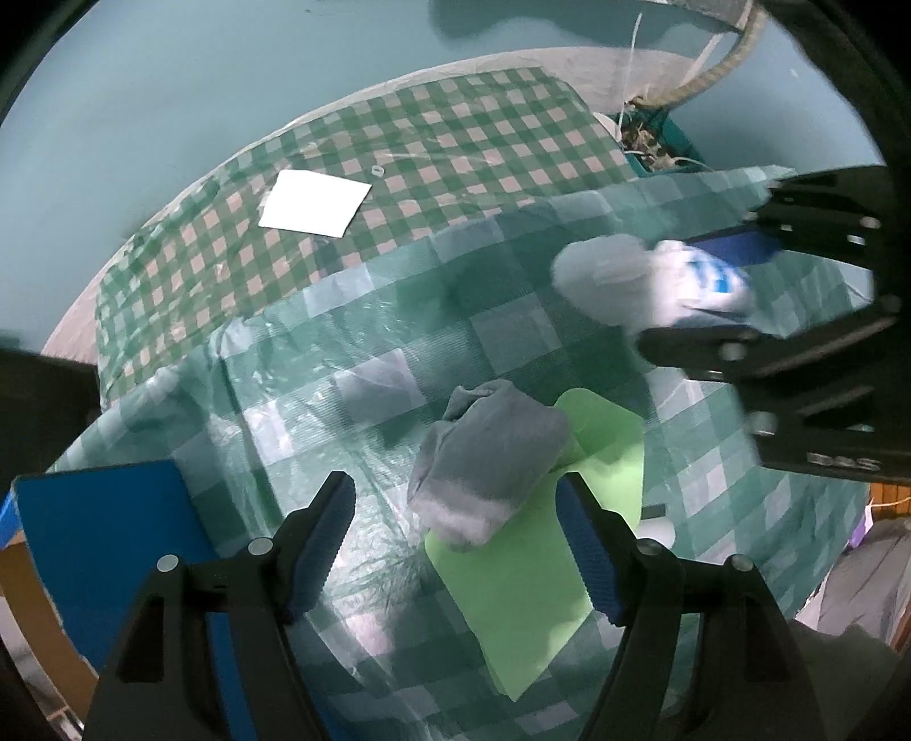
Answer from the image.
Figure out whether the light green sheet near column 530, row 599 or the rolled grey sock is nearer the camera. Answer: The rolled grey sock, it seems.
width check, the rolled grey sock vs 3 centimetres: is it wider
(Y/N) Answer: Y.
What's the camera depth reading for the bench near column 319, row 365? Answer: Roughly 15.8 centimetres from the viewpoint.
